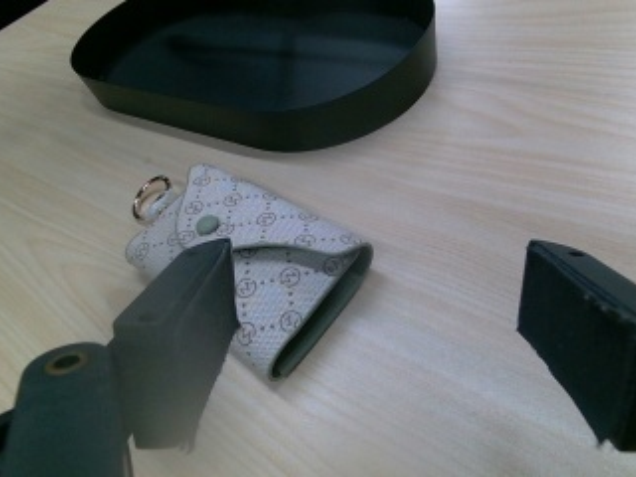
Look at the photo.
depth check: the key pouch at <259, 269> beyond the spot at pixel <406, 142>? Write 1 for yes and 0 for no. 0
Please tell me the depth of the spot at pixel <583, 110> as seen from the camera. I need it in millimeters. around 210 mm
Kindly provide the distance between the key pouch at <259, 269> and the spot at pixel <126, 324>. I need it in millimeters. around 108 mm
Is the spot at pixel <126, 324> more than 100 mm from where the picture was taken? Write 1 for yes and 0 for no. 0
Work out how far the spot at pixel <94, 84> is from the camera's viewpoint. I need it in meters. around 0.310 m
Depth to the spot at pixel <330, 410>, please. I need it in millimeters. around 156 mm
